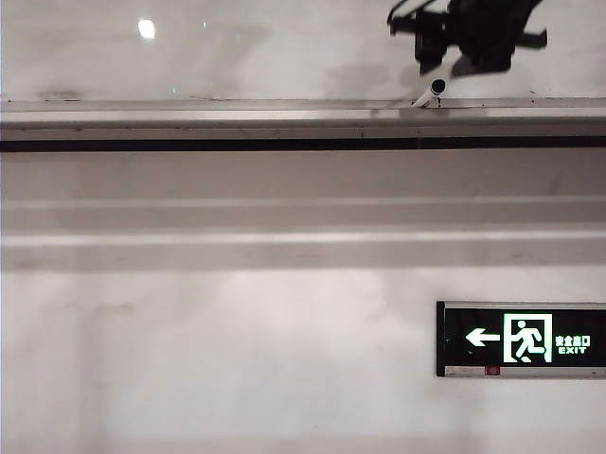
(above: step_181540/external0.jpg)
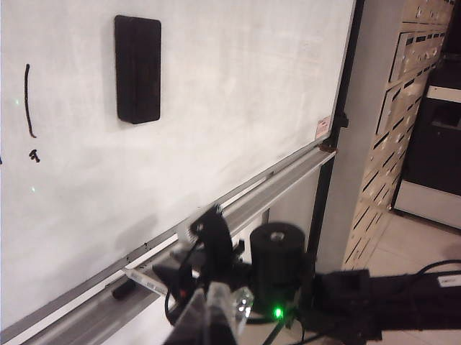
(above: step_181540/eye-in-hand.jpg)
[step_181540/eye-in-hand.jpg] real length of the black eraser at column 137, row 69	12.3 centimetres
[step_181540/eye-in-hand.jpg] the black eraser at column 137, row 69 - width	5.3 centimetres
